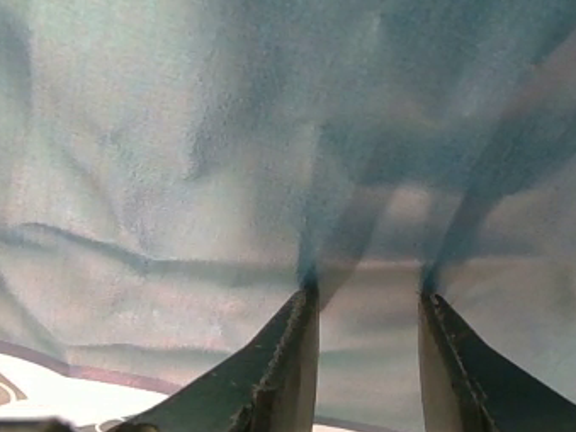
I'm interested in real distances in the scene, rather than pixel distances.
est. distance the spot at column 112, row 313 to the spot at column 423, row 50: 0.10 m
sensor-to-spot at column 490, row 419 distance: 0.08 m
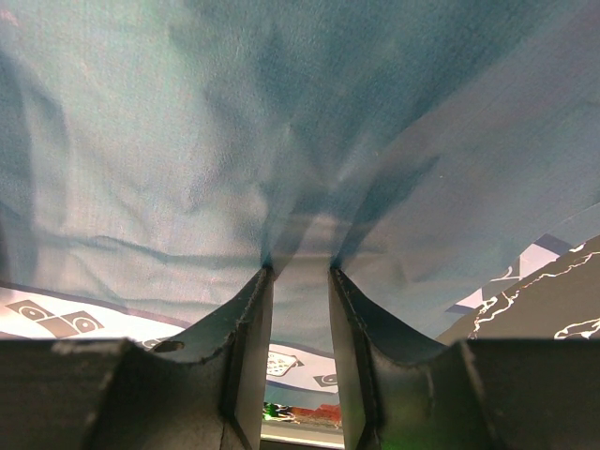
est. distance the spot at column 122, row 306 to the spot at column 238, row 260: 0.07 m
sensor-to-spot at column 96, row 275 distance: 0.15 m
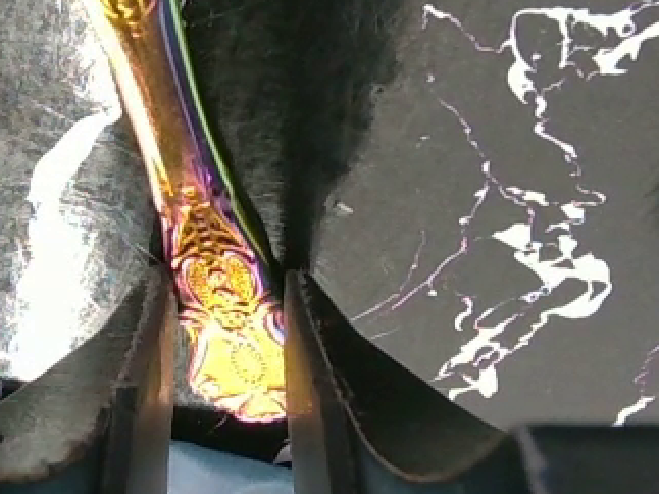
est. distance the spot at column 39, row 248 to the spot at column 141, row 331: 0.04 m
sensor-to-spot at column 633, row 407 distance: 0.19 m
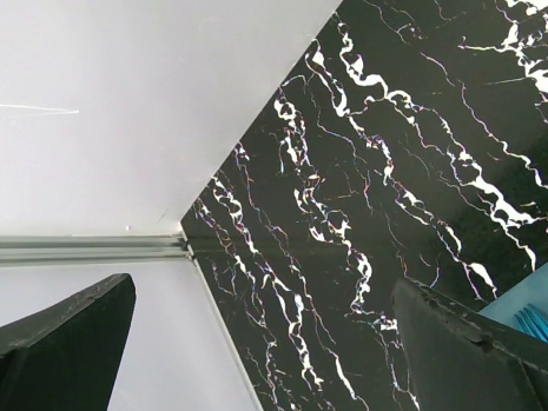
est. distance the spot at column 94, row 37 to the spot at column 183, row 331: 0.43 m
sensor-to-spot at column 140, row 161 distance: 0.60 m
